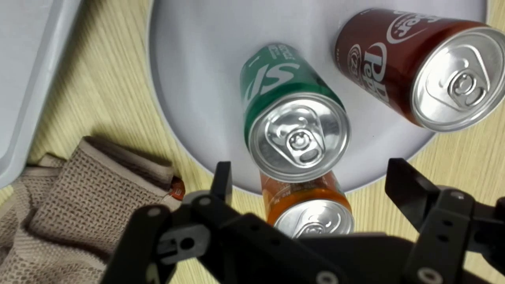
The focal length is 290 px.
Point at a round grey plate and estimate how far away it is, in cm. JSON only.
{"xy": [206, 34], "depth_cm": 22.0}
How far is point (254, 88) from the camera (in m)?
0.165
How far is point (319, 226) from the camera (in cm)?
18.5
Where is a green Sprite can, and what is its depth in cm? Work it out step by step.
Location: (297, 126)
Edge pixels: (248, 149), (325, 84)
Apparent span = √((325 - 248)² + (149 - 84)²) = 101 px
Real span ≈ 5.2 cm
Distance from the camera = focal length · real span / apparent span = 290 · 5.2 / 101 = 14.9 cm
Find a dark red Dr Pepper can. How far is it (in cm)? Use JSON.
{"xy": [423, 59], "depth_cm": 13.8}
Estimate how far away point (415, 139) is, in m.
0.277
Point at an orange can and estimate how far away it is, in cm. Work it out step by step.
Location: (307, 206)
Edge pixels: (265, 206), (347, 200)
Apparent span = √((347 - 265)² + (206 - 200)²) = 82 px
Real span ≈ 5.4 cm
Distance from the camera = focal length · real span / apparent span = 290 · 5.4 / 82 = 19.1 cm
